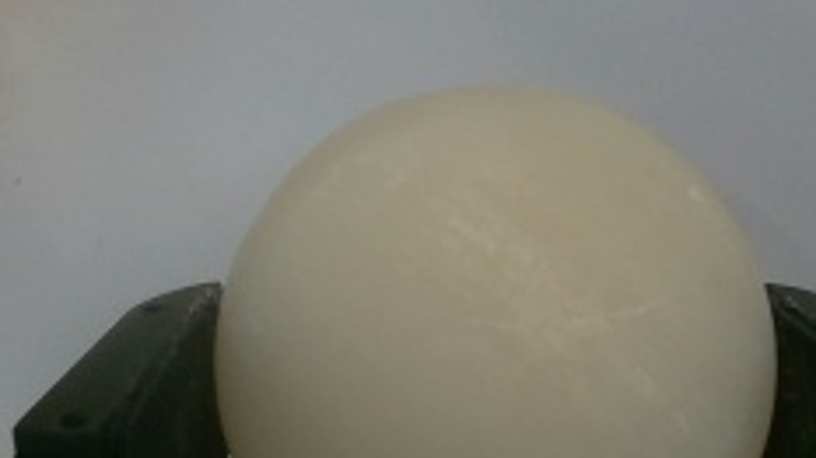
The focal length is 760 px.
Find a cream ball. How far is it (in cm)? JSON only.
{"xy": [495, 354], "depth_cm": 7.5}
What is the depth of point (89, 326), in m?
0.120
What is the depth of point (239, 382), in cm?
8.1
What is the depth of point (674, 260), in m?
0.079
